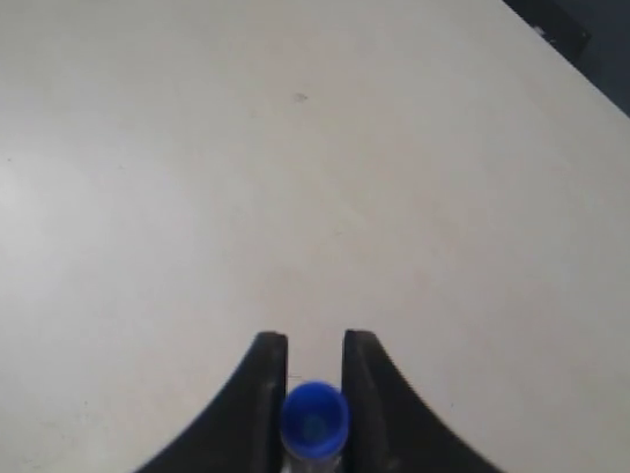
Operator: distance camera the surface at (590, 31)
Use a full sentence.
Robot: In camera coordinates, the surface at (590, 31) has a depth of 70.2 cm.
Operator: The surface at (15, 327) is how far from the surface at (205, 434)? Use a full sentence.
Robot: The straight-line distance between the surface at (205, 434) and the surface at (15, 327) is 22.2 cm.
Operator: How far is the surface at (205, 434) from where the picture was taken? Use a full sentence.
Robot: Looking through the camera, the surface at (205, 434) is about 7.9 cm away.
